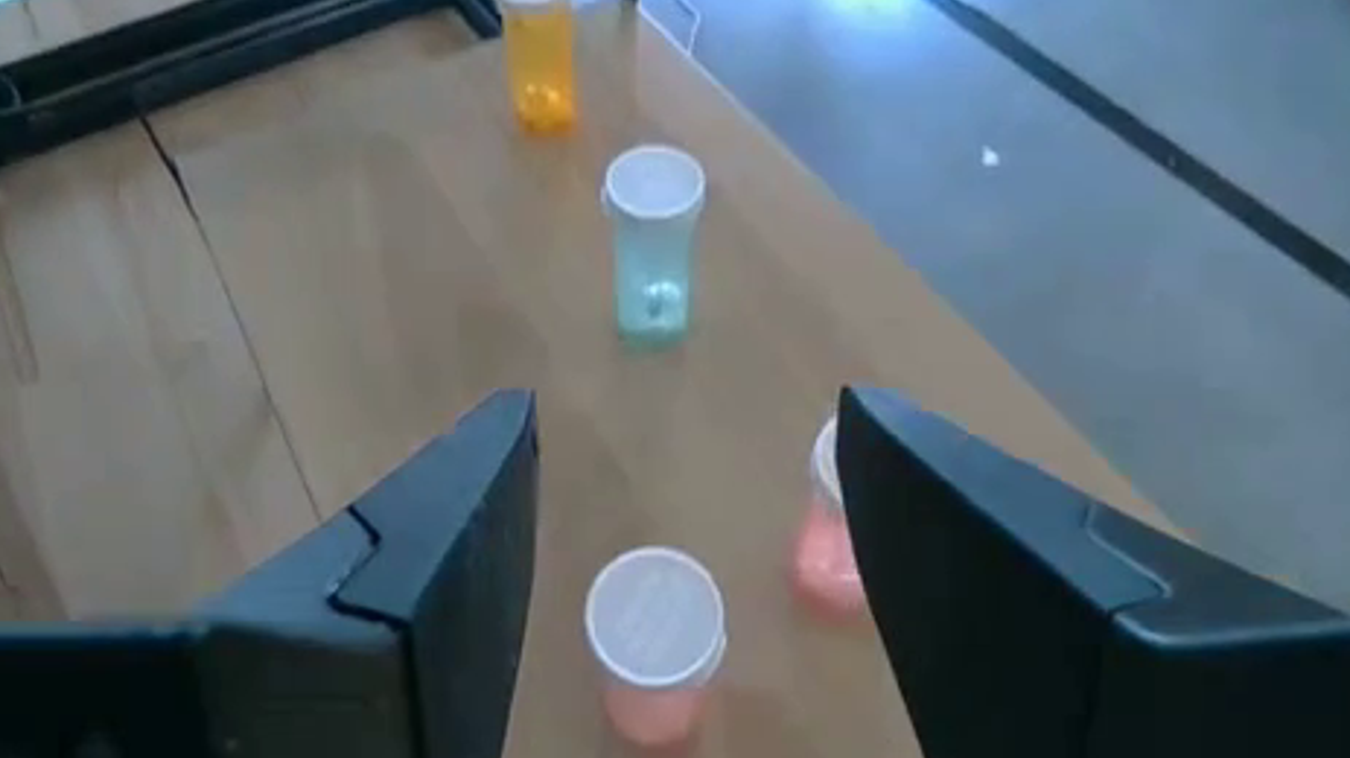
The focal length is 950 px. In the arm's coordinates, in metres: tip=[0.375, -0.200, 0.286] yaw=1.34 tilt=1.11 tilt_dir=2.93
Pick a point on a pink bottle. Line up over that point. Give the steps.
Pink bottle: at (657, 599)
Spot straight below the gripper: (686, 679)
Gap right in the picture ≈ -0.005 m
Gap up in the picture ≈ 0.014 m
Picture right, in the arm's axes = (cos(yaw), sin(yaw)) = (cos(1.34), sin(1.34)) = (0.229, 0.973)
Picture up, in the arm's axes = (-sin(yaw), cos(yaw)) = (-0.973, 0.229)
Move = gap right × picture right + gap up × picture up = -0.005 × (0.229, 0.973) + 0.014 × (-0.973, 0.229) = (-0.015, -0.002) m
Goal = tip + move = (0.375, -0.200) + (-0.015, -0.002) = (0.360, -0.202) m
Length of the move = √((-0.015)² + (-0.002)²) = 0.015 m
Lined up already (within 0.02 m)? 0.015 < 0.02, so yes
